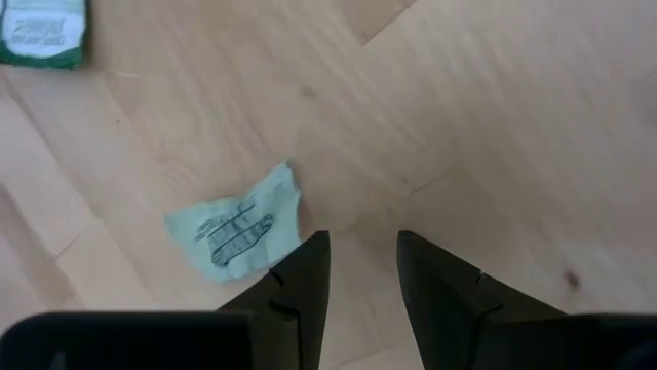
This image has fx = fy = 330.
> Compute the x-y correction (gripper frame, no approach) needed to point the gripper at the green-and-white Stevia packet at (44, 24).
Left by 12.6 cm and up by 7.1 cm.
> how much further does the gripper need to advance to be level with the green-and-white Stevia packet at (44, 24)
About 5.2 cm.
